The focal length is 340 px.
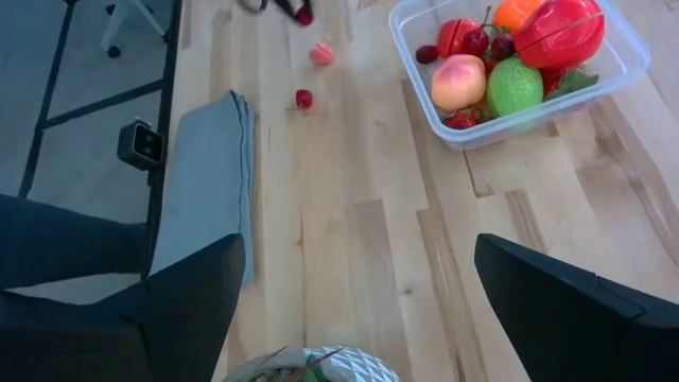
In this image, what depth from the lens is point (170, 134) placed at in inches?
18.38

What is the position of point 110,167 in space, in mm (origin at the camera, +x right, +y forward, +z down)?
(-1157, 1743, -116)

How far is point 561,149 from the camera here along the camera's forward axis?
31.7cm

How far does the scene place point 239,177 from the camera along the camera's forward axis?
1.300 ft

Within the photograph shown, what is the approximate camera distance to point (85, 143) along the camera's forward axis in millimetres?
1867

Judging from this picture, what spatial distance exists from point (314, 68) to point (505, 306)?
15.67 inches

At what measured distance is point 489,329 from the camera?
284mm

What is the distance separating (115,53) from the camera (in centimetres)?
206.0

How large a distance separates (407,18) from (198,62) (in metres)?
0.32

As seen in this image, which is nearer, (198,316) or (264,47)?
(198,316)

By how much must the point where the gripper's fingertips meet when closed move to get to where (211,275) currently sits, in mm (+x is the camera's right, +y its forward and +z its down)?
(-40, -28, 2)

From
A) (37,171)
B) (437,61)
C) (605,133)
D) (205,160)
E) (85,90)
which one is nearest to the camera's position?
(605,133)

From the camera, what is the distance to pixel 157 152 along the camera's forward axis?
44.2 centimetres

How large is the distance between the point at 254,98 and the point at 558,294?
43.0cm

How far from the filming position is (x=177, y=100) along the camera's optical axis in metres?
0.49

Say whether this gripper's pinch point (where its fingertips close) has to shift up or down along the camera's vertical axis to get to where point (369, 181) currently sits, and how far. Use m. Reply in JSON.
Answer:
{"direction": "up", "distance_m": 0.027}

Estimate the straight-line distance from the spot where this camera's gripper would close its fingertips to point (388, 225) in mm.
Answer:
234

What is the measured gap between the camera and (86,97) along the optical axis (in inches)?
79.54

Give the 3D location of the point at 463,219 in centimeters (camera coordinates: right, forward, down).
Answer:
(11.5, 32.1, 2.7)

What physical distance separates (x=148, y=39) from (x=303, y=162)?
2.15 metres

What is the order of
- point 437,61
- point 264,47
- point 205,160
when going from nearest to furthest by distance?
point 437,61
point 205,160
point 264,47

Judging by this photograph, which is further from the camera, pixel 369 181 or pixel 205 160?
pixel 205 160

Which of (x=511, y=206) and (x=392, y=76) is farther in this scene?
(x=392, y=76)

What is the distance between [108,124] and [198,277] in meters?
2.20

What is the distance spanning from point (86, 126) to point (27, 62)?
0.99 m

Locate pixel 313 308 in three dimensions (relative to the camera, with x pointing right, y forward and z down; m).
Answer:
(-0.024, 0.331, 0.113)

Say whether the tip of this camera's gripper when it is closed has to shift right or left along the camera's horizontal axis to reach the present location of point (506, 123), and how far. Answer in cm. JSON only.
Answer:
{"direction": "right", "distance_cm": 12.2}
